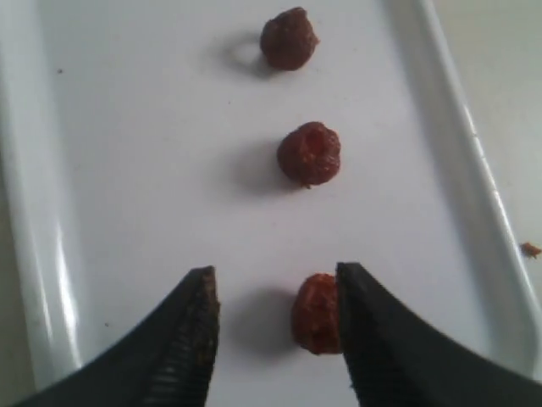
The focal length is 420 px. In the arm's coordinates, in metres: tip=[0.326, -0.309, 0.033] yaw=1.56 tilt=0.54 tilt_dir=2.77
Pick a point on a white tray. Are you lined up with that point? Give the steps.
White tray: at (146, 119)
Going straight down, the gripper lands at: (247, 280)
Gap right in the image ≈ -0.044 m
Gap up in the image ≈ 0.067 m
Image right, in the arm's axes = (cos(yaw), sin(yaw)) = (cos(1.56), sin(1.56)) = (0.011, 1.000)
Image up, in the arm's axes = (-sin(yaw), cos(yaw)) = (-1.000, 0.011)
Move = gap right × image right + gap up × image up = -0.044 × (0.011, 1.000) + 0.067 × (-1.000, 0.011) = (-0.067, -0.043) m
Target = tip + move = (0.326, -0.309) + (-0.067, -0.043) = (0.259, -0.352) m
Distance to move = √((-0.067)² + (-0.043)²) = 0.080 m
Lined up (within 0.02 m)? 0.080 ≥ 0.02, so no
